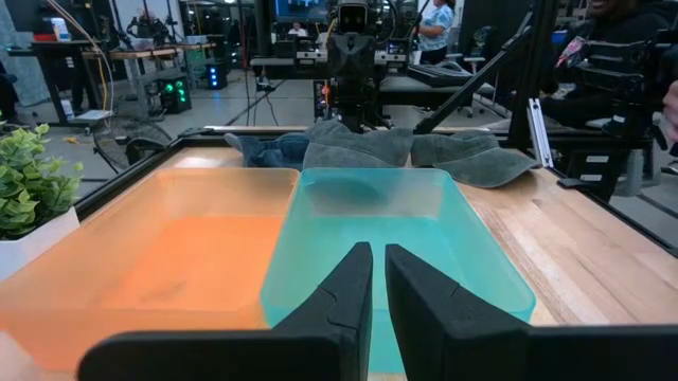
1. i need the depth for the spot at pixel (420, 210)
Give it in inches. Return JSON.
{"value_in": 18.5}
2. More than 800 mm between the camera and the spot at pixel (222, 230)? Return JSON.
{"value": false}
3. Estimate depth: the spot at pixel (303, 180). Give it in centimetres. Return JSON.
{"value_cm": 42.9}
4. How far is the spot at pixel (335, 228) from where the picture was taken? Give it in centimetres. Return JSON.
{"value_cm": 44.7}
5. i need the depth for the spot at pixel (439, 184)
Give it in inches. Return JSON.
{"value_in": 17.5}
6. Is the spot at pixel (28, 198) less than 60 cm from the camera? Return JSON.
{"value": true}
